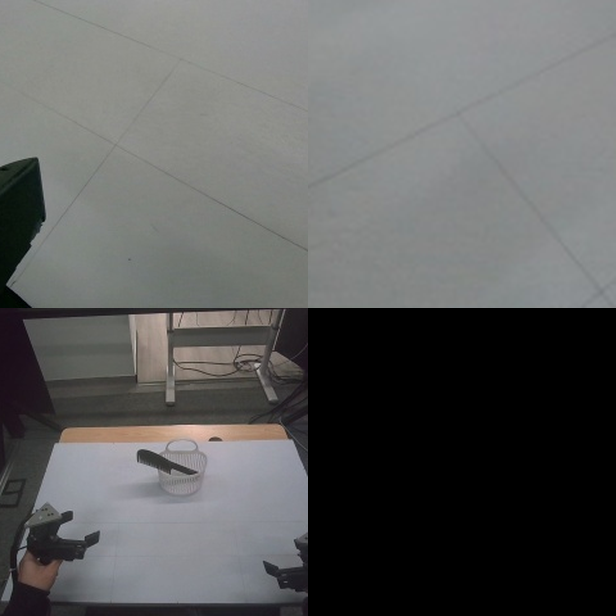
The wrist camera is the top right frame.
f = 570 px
Tell me the distance from the viewpoint to pixel <314, 84>. Give it in cm.
=> ~24.1 centimeters.
Give the 3D distance separating pixel <314, 84> and pixel <580, 56>. Give it in cm.
=> ~12.4 centimeters.
Give me the range from the camera to pixel <580, 56>. Give it in cm.
=> ~27.0 centimeters.
How far away does pixel <359, 113> sit from the point where this was shot? Give it in cm.
=> ~23.6 centimeters.
Work out how far pixel <429, 14> is from the camera's viewpoint. Give it in cm.
=> ~27.1 centimeters.
Where along the depth axis is pixel <549, 139>, counting from the camera? Give it in cm.
=> ~24.2 centimeters.
What distance is pixel <366, 97> from the camera at? Give it in cm.
=> ~24.1 centimeters.
